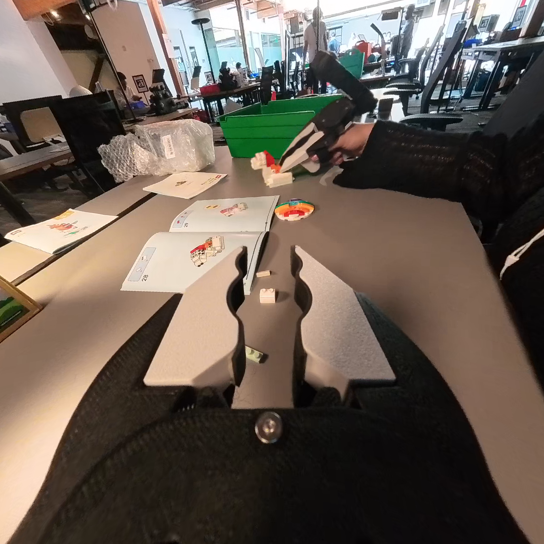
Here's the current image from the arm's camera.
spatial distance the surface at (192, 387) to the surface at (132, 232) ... 0.41m.
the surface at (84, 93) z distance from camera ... 2.28m.
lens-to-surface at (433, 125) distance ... 1.03m.
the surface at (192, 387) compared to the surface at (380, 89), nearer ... The surface at (192, 387).
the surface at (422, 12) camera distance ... 4.10m.
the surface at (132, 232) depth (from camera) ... 0.40m.
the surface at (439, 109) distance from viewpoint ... 3.87m.
